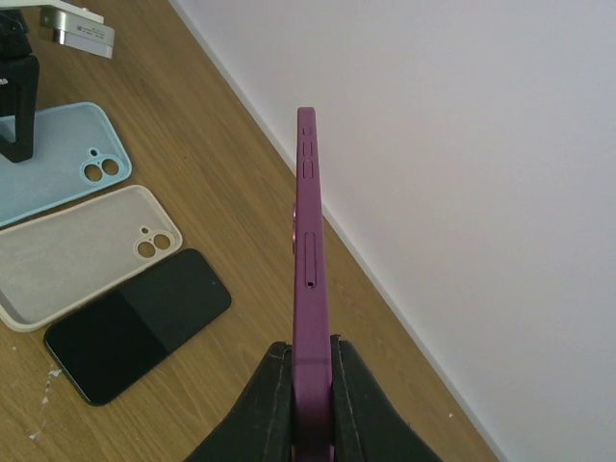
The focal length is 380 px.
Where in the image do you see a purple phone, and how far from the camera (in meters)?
(308,250), 0.103 meters

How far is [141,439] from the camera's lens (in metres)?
0.283

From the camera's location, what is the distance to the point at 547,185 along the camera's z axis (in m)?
0.395

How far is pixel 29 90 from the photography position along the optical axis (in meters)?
0.267

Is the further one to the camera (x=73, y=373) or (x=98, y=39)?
(x=98, y=39)

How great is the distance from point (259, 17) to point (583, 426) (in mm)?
691

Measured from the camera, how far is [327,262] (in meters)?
0.498

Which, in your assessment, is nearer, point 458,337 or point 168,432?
point 168,432

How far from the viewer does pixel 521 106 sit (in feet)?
1.235

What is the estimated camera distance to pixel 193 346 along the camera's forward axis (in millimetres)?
339

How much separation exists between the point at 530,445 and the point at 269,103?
0.634m

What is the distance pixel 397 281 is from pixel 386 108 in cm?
24.6

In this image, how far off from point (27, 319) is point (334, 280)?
325 mm

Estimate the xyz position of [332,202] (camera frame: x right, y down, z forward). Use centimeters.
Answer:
(3.4, -4.4, 55.3)

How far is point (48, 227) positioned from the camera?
0.986 ft

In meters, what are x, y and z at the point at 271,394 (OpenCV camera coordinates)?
(-0.007, 0.028, 0.066)

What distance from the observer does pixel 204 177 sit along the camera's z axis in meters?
0.427

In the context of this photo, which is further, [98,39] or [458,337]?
[458,337]
